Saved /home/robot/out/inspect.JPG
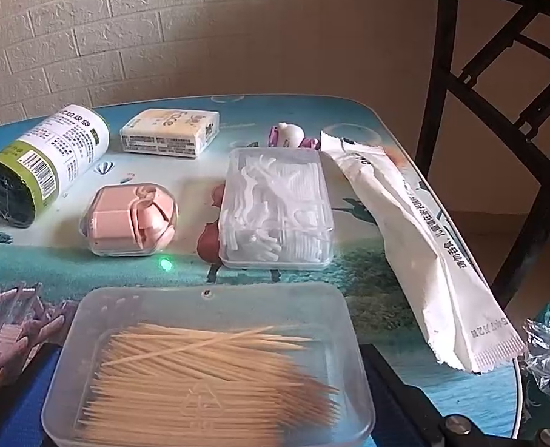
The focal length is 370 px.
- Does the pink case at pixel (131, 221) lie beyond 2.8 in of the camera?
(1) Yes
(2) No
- (1)
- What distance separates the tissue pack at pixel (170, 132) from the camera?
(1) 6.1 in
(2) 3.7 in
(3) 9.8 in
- (3)
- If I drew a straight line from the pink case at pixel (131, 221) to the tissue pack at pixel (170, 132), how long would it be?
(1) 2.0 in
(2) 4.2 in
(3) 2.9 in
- (2)
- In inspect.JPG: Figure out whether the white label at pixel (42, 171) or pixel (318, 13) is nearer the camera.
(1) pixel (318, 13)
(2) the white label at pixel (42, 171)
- (2)
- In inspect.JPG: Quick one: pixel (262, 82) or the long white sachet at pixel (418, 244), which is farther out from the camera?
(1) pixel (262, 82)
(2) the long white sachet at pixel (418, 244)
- (1)
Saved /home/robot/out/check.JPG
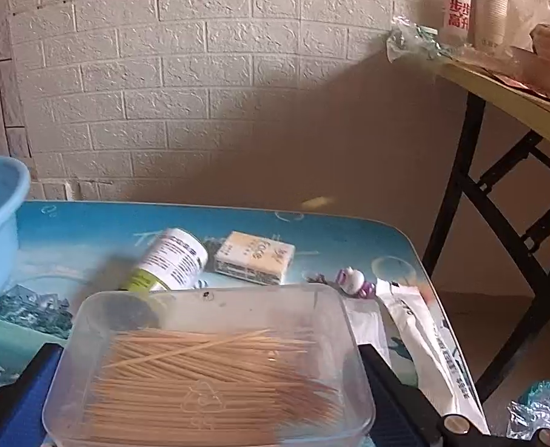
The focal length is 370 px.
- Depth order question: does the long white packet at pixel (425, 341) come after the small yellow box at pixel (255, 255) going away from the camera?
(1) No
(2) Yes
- (1)
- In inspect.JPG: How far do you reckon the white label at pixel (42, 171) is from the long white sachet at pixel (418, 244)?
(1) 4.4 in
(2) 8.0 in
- (2)
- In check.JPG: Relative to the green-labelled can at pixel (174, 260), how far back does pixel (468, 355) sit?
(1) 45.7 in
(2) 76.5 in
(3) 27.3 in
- (3)
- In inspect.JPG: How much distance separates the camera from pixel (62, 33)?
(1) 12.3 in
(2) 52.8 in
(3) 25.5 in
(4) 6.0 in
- (3)
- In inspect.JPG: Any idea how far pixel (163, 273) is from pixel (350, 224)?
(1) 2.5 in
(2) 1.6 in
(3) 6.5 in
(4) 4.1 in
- (4)
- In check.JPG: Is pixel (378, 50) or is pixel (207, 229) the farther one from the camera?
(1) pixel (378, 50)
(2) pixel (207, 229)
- (1)
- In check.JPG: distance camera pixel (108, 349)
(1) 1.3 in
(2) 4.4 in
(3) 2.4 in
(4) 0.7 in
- (2)
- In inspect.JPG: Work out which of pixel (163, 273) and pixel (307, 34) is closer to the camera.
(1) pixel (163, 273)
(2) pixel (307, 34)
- (1)
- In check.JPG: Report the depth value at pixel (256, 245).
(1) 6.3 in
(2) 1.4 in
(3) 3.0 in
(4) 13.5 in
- (4)
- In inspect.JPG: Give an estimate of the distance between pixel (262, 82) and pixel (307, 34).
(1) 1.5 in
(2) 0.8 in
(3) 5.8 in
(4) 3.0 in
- (3)
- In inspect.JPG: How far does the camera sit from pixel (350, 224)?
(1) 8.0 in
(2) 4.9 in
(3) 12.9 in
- (1)
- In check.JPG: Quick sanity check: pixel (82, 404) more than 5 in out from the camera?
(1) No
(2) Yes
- (1)
